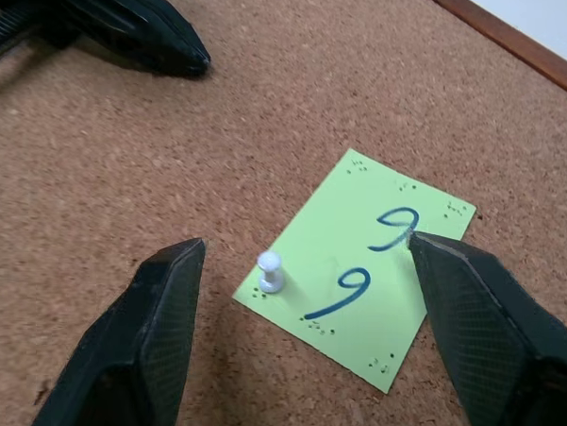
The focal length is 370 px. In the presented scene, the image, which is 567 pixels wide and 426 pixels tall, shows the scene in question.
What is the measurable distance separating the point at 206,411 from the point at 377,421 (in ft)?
0.15

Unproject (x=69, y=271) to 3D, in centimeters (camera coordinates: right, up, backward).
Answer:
(-6.8, -1.9, -11.6)

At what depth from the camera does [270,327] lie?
0.364 feet

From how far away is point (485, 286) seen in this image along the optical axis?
0.07 m

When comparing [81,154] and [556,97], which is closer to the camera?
[81,154]

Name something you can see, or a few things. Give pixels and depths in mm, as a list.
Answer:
- white pushpin (270, 274): 112 mm
- green note (376, 266): 124 mm

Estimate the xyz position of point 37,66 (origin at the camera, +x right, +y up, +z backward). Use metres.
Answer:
(-0.119, 0.071, -0.173)

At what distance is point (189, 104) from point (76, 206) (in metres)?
0.07

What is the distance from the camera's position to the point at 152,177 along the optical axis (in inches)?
5.46

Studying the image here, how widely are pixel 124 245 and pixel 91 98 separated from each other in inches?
3.16

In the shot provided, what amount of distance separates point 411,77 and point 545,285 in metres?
0.11

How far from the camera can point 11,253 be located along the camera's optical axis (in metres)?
0.12

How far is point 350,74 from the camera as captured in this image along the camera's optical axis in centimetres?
18.1

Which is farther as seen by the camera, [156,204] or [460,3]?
[460,3]

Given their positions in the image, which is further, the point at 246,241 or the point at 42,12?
the point at 42,12

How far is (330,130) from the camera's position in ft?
0.52

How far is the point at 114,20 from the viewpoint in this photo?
16.1 centimetres

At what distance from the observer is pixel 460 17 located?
0.719 ft
